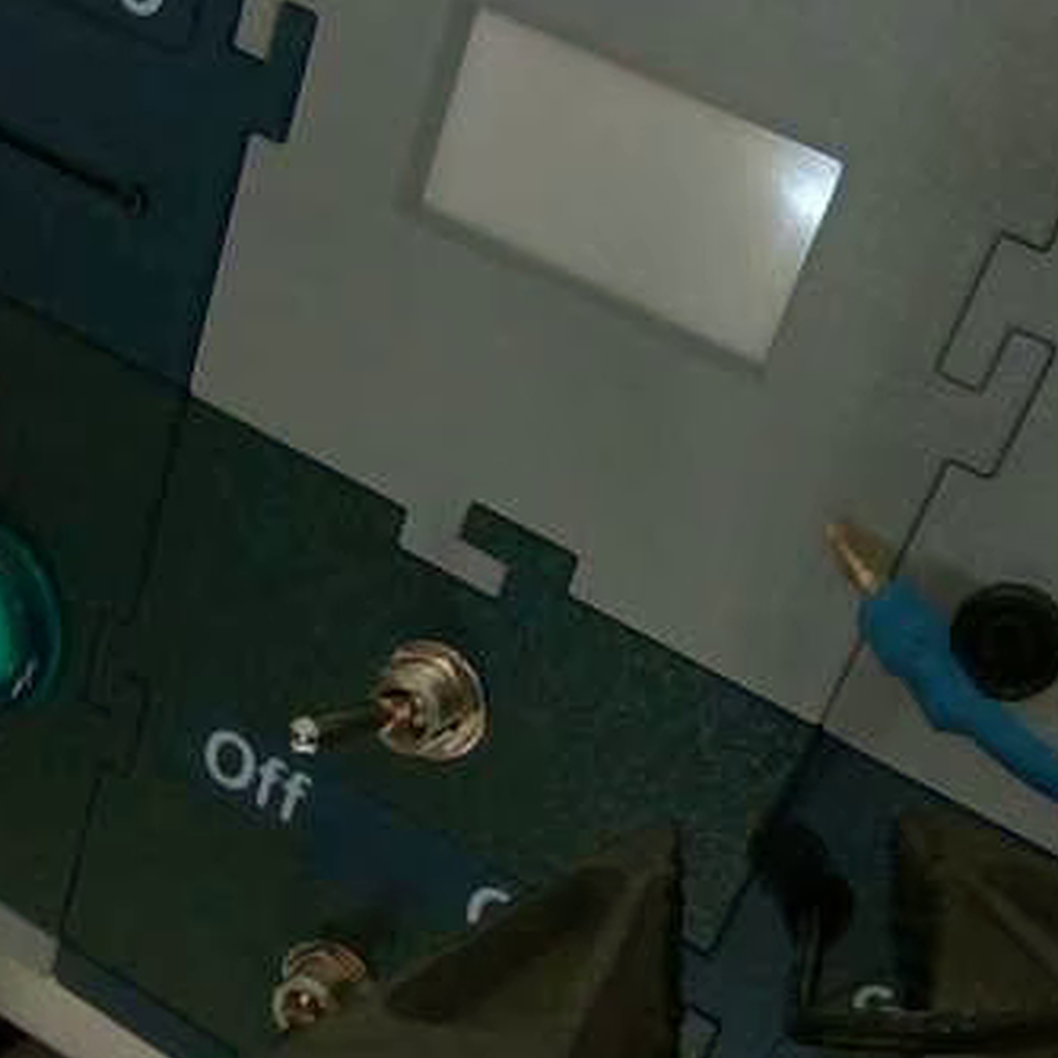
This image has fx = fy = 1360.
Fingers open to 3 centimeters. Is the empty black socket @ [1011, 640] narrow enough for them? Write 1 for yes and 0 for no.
1
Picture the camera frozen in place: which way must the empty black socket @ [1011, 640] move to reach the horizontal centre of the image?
left
